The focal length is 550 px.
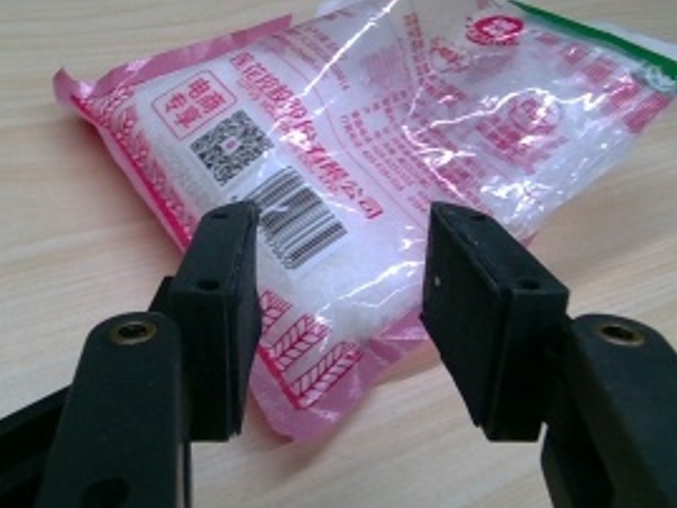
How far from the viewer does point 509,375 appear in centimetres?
8.4

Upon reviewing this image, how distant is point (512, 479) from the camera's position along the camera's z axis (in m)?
0.16

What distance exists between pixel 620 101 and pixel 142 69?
0.18 meters

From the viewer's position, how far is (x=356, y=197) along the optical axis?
0.17 metres

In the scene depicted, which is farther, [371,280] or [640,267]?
[640,267]

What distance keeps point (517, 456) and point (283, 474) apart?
0.07 meters

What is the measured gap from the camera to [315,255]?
16.2 centimetres

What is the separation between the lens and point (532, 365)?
0.273 ft

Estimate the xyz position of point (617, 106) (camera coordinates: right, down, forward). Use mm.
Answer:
(105, -56, 212)

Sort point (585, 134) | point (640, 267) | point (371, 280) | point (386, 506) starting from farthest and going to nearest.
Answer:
point (640, 267), point (585, 134), point (371, 280), point (386, 506)

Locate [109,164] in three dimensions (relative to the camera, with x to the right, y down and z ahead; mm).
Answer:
(-85, -33, 198)

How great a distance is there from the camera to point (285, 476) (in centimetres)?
14.3

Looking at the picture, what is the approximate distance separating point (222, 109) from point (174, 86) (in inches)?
0.96

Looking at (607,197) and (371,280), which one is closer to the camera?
(371,280)

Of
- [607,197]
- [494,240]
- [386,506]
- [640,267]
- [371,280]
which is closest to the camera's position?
[494,240]

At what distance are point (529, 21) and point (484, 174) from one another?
93mm

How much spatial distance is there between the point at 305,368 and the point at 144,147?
0.10m

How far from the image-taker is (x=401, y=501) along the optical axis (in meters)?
0.15

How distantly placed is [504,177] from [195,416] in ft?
0.49

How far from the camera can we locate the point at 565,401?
0.256ft

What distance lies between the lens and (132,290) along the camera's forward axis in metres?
0.17

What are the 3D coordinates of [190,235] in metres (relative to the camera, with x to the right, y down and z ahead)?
(-0.048, -0.006, 0.174)

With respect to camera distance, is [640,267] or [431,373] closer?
[431,373]
